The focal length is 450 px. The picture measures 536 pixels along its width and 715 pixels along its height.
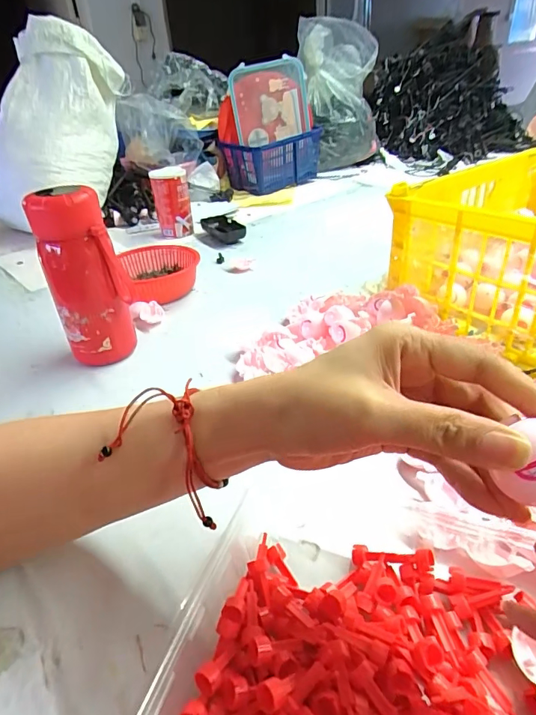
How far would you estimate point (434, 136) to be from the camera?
1.204m

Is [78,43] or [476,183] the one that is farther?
[78,43]

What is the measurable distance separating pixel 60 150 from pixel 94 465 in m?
0.817

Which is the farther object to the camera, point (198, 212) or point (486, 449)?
point (198, 212)

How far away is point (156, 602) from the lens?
0.270 meters

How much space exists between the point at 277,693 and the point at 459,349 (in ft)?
0.571

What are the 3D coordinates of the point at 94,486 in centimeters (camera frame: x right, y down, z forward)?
(-9.3, 6.9, 24.0)

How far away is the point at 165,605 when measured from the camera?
26.8 centimetres

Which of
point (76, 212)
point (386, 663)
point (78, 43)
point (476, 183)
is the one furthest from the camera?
point (78, 43)

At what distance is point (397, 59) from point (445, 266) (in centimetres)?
103.7

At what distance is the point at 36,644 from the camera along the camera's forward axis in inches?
9.90

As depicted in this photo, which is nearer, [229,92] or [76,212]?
[76,212]

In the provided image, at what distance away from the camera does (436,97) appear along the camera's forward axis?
1.191 meters

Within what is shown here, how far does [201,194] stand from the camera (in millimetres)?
1043

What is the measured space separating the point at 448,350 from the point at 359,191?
3.155 feet

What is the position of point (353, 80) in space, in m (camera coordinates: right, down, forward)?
(0.225, -0.727, 1.174)

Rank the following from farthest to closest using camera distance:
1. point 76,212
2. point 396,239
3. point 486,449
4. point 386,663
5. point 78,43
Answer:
point 78,43
point 396,239
point 76,212
point 386,663
point 486,449

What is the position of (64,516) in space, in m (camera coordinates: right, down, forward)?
(-0.113, 0.088, 0.248)

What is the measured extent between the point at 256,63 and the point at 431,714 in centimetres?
110.1

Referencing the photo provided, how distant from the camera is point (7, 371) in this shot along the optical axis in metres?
0.495

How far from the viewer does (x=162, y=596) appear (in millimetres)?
272

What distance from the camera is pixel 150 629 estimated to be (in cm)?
25.8

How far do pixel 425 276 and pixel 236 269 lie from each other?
308 millimetres
